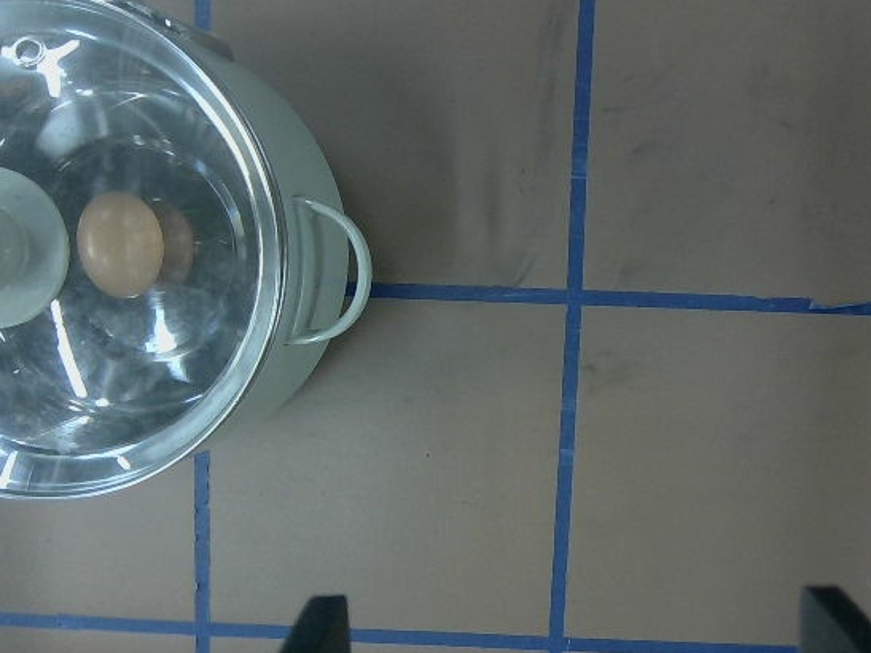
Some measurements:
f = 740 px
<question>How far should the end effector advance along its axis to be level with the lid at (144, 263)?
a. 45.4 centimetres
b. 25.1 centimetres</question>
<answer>b.</answer>
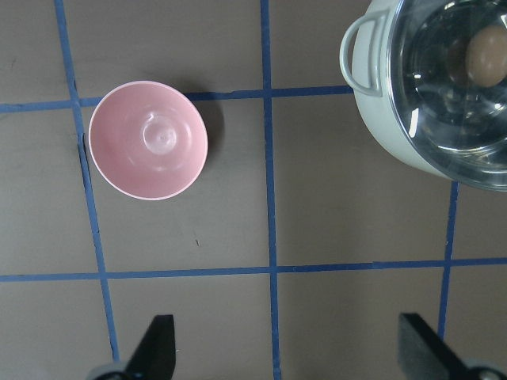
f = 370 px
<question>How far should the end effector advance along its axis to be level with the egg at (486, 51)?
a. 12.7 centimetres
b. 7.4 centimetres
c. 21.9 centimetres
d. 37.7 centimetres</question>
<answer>c.</answer>
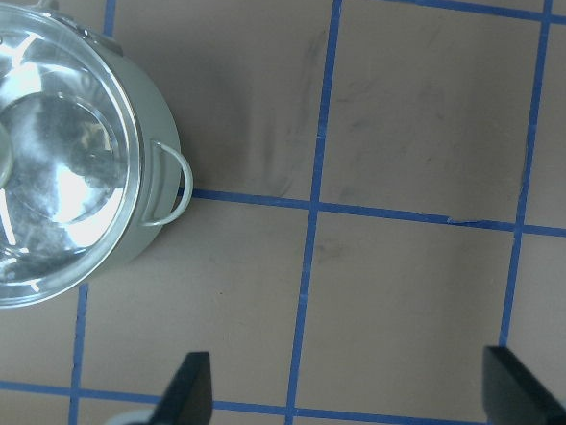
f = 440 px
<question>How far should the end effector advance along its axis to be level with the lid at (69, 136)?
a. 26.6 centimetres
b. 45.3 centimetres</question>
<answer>a.</answer>
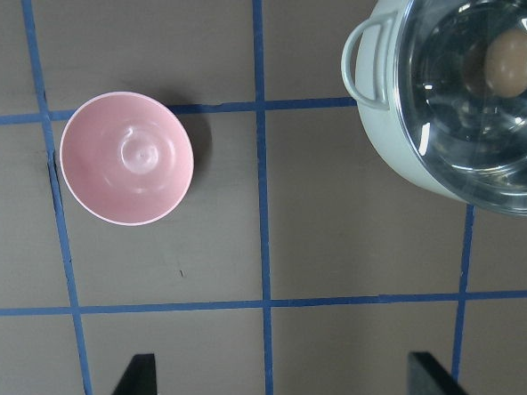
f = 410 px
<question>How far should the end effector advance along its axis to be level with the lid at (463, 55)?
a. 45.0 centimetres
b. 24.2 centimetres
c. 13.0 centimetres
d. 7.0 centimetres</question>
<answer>b.</answer>
